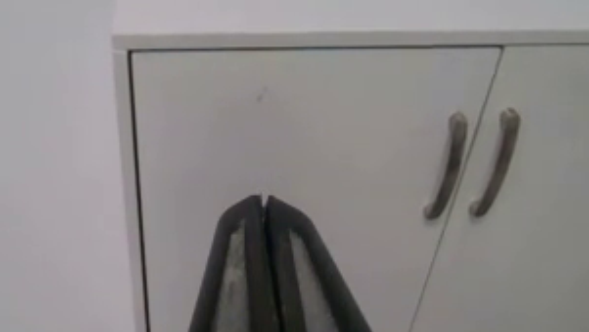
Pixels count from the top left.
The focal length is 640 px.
Input: Compute the depth of the spot at (77,286) in camera coordinates. [cm] Leave out the unit.
Output: 81.2
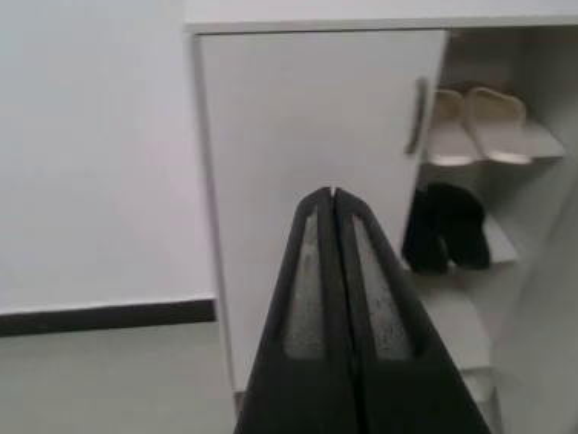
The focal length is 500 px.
Input: Compute the depth of the spot at (495,368) in camera coordinates. [cm] Leave out the unit.
Output: 88.6
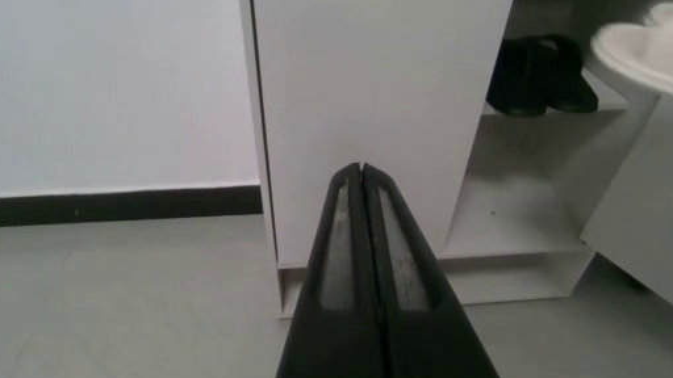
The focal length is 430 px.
Input: Compute the depth of the spot at (310,175) in camera coordinates. [cm] Leave out the unit.
Output: 48.7
